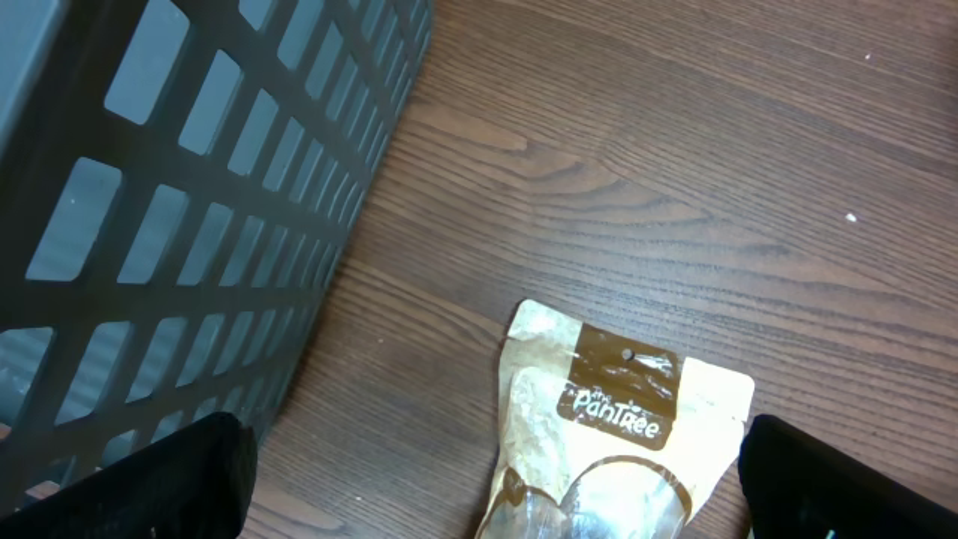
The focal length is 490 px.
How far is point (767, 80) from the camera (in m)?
0.33
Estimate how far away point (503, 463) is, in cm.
29.3
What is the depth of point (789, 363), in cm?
31.5
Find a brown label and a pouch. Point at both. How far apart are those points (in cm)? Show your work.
Brown label: at (617, 393), depth ≈ 30.2 cm
Pouch: at (599, 455), depth ≈ 30.1 cm
Offset across the image ≈ 4.1 cm
Depth offset = 30.2 − 30.1 = 0.1 cm
Distance = √(offset across the image² + depth offset²) = √(4.1² + 0.1²) = 4.1 cm
